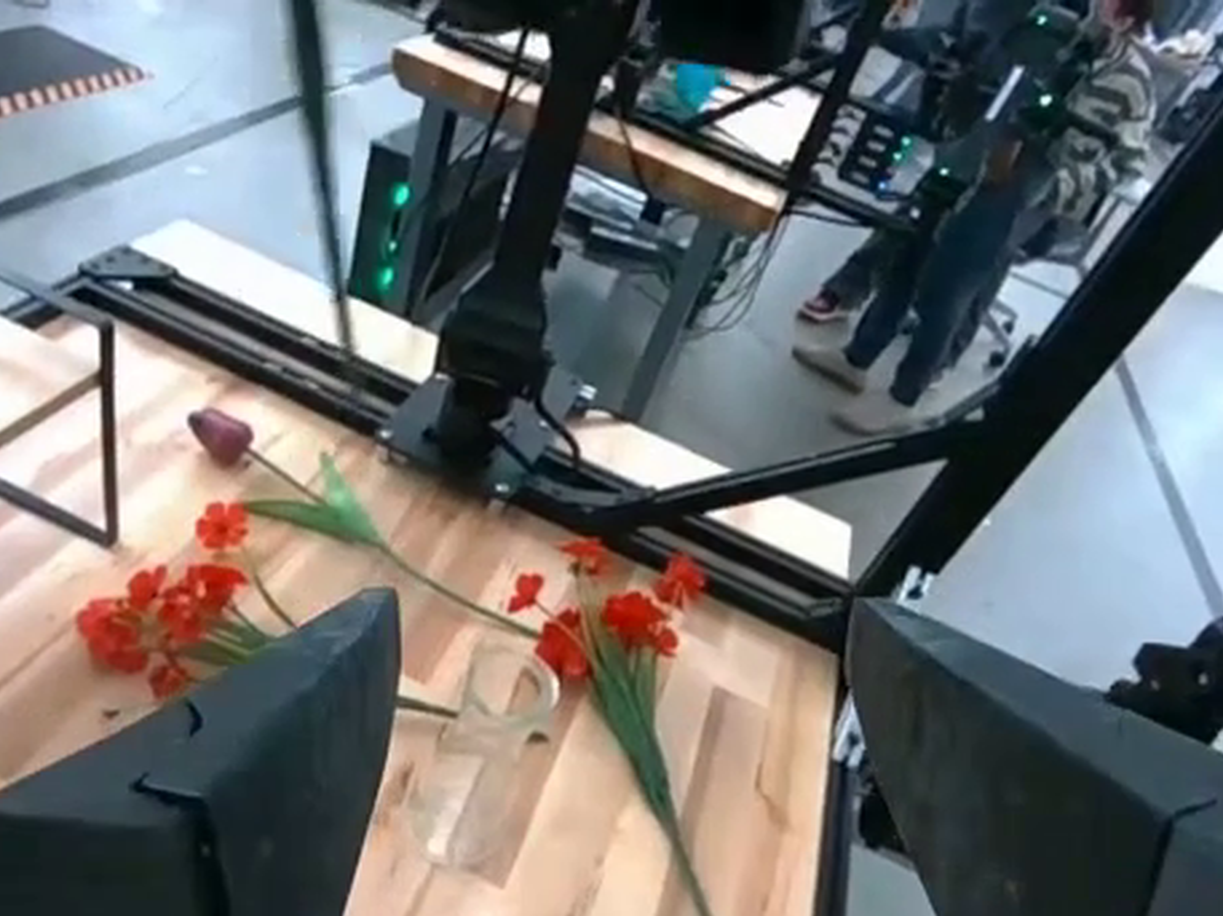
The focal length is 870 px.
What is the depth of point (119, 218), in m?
2.424
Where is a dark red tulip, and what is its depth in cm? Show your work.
Location: (223, 432)
Endpoints: (188, 421), (248, 451)
Size in the image = sqrt((248 - 188)^2 + (451 - 421)^2) = 67 px
True size ≈ 5.1 cm
Depth = focal length * true size / size in the image = 870 * 5.1 / 67 = 66.2 cm
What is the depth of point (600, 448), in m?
0.829
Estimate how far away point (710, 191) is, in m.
1.542
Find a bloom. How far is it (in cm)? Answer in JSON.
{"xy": [223, 526], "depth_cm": 60.0}
